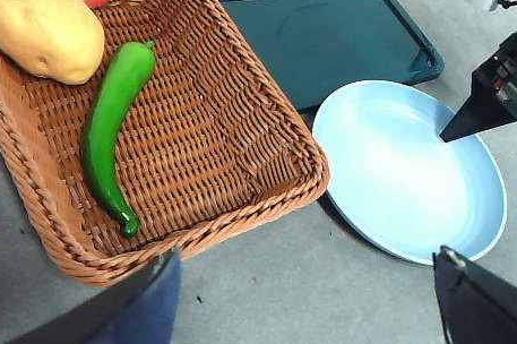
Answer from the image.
The dark green pepper at 110,131 stays put; if you carried the wicker basket at 268,131 there, would you move it right or left across the image?
left
Quick one: in the image, is the dark green pepper at 110,131 right of the plate at 403,173 or left of it?
left
On screen, relative to the wicker basket at 268,131, is the potato at 39,27 up or down?
up
To withdraw sideways from the potato at 39,27, should the gripper move to the left or to the right?
right
Down or up in the picture: which way must the dark green pepper at 110,131 go to end up at the potato at 39,27?
up
Using the plate at 403,173 as the origin, is the potato at 39,27 up or down along the image's vertical axis?
up
